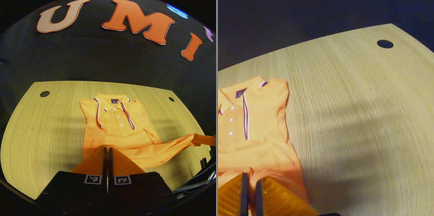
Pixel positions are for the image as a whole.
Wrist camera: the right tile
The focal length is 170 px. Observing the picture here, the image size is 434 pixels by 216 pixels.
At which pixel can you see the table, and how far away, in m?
(383, 122), 0.301 m

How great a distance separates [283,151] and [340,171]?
4.23 inches

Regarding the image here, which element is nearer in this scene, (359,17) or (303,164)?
(303,164)

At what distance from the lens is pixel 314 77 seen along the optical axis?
1.361 ft

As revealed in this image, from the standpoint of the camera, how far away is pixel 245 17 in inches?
15.82

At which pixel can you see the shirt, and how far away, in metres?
[242,127], 0.321 metres

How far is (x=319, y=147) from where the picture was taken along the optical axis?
28.4 cm

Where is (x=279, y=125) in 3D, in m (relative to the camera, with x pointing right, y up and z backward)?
(-0.088, -0.038, -0.312)

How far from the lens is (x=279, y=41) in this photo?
52.2cm

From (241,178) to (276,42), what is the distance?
526 millimetres

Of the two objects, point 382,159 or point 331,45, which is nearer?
point 382,159

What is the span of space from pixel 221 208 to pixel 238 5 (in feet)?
1.76

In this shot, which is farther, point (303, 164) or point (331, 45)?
point (331, 45)

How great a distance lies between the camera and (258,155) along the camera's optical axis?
0.904 ft

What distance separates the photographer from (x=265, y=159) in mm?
270

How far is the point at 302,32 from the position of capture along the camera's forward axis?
1.698 ft

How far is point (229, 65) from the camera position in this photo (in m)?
0.54

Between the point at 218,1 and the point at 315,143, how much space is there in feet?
1.64

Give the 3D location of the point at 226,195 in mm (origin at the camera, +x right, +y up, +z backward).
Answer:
(-61, -71, -87)
